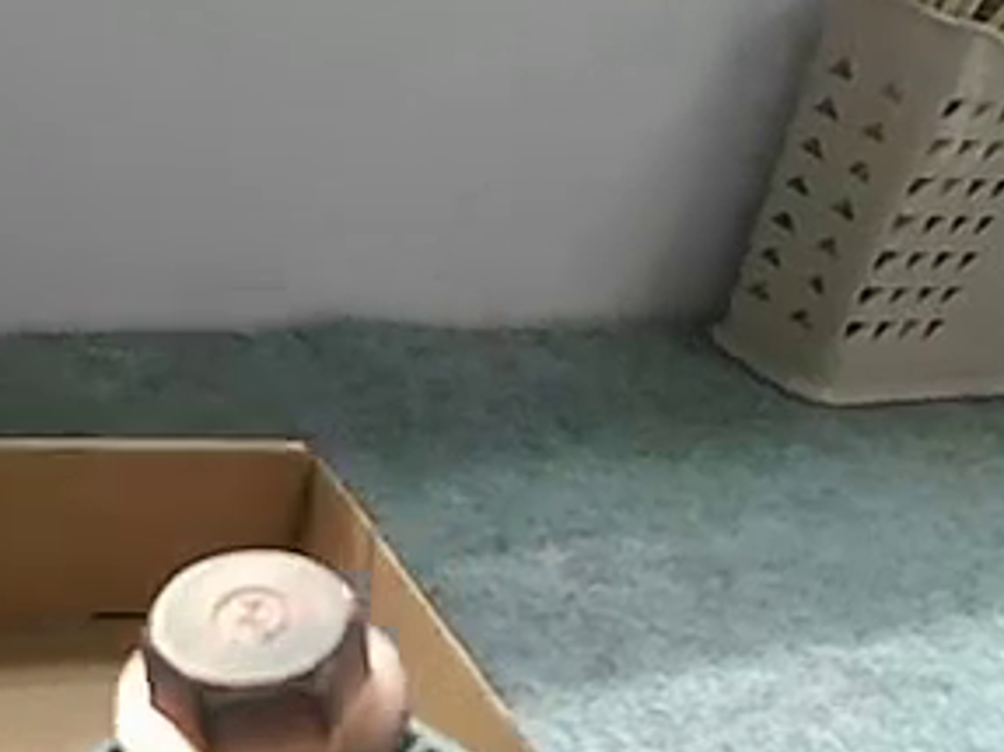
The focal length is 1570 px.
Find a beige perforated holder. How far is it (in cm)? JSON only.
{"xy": [953, 134], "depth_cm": 59.9}
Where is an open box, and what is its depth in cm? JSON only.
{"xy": [12, 491], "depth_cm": 37.1}
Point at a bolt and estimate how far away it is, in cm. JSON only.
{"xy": [260, 673], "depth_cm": 11.1}
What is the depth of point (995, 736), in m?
0.459
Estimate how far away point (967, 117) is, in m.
0.598
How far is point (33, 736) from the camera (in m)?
0.359
